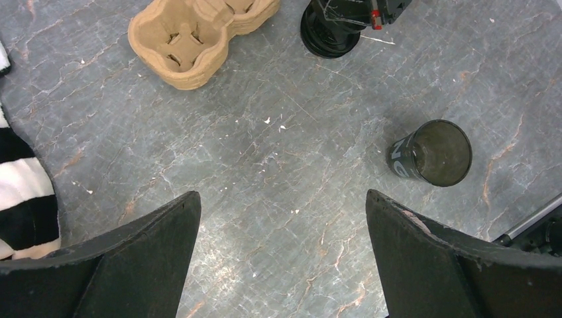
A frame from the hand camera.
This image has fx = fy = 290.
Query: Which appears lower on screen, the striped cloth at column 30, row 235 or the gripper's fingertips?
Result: the striped cloth at column 30, row 235
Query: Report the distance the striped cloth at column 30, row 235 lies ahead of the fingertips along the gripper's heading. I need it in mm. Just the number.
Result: 67
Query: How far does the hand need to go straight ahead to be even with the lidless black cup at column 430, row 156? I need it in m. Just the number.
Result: 0.20
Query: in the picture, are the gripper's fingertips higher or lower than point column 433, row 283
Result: higher
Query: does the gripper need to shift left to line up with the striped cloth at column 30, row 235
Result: yes
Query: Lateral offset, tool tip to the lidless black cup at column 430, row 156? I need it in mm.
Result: right 226
